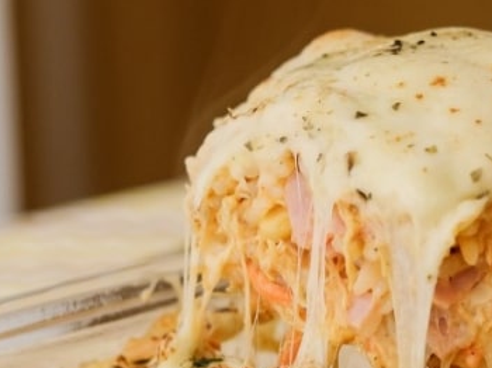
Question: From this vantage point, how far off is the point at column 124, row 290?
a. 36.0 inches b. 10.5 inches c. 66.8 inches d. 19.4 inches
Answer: d.

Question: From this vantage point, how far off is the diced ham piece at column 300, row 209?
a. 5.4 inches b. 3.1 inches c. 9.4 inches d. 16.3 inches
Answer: d.

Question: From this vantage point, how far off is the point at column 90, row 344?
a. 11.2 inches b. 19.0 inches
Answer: b.

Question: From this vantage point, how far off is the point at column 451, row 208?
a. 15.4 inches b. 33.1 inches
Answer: a.

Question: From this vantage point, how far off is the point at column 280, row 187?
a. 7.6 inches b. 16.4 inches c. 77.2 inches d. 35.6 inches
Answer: b.

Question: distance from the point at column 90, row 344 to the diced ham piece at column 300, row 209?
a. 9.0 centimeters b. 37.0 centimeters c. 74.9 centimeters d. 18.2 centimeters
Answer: a.

